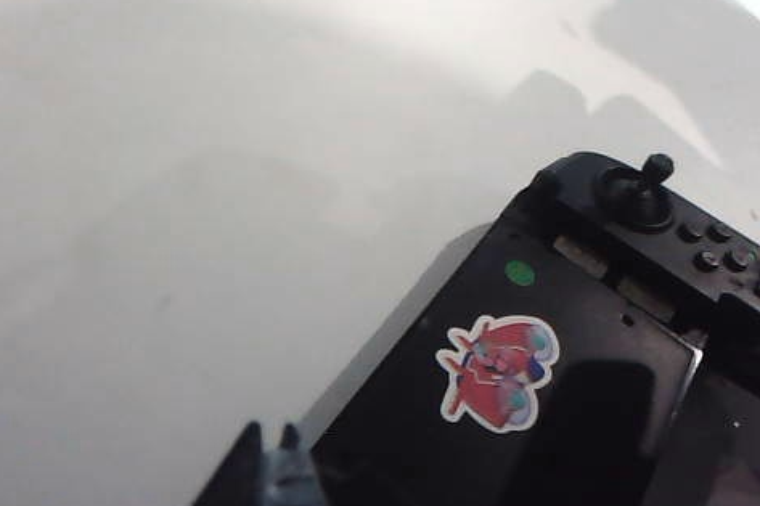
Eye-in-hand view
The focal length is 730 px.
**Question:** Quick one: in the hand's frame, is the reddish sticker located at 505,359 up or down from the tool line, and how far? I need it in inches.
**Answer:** 3.5 in down

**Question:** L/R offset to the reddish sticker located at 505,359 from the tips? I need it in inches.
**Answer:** 2.4 in to the right

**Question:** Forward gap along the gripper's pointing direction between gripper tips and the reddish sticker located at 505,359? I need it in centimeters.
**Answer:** 10.9 cm

